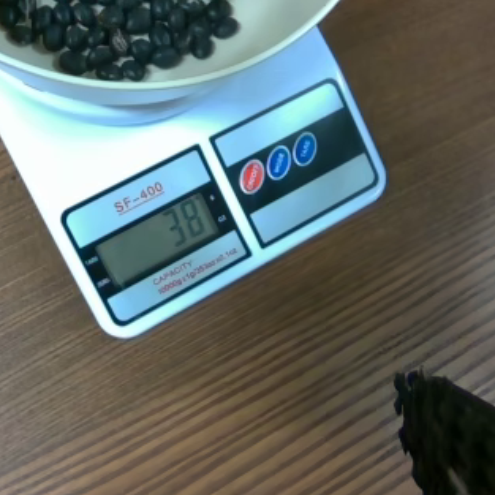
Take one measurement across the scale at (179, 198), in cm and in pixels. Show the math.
Real size ≈ 15.0 cm
Edges: (32, 194), (324, 43)
Size in the image = √((324 - 32)² + (194 - 43)²) = 329 px
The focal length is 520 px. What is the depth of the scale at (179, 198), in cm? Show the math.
Distance = focal length × real size / size in the image = 520 × 15.0 / 329 = 23.7 cm
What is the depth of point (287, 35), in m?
0.153
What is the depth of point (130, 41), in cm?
20.1
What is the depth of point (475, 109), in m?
0.275
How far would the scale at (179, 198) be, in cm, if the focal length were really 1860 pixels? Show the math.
Distance = focal length × real size / size in the image = 1860 × 15.0 / 329 = 84.8 cm
